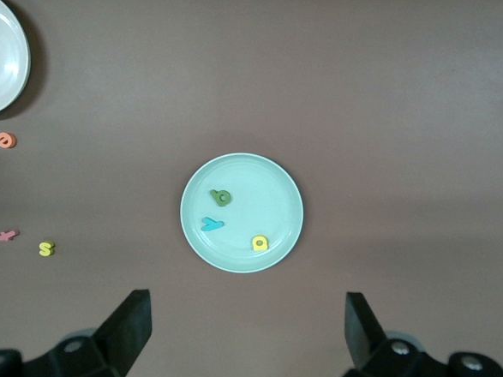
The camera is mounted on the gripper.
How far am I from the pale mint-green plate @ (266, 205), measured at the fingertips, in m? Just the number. 0.389
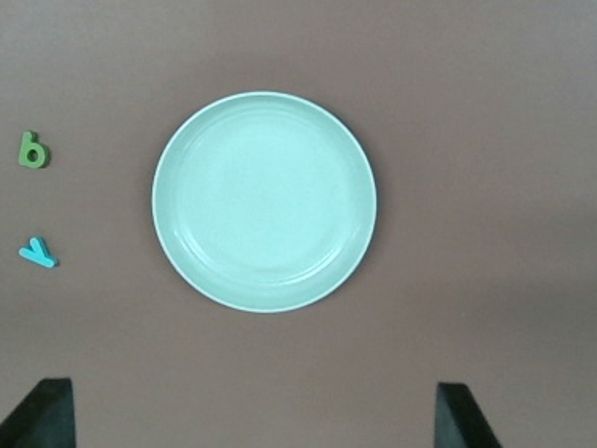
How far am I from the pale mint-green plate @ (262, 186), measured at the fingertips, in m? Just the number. 0.400
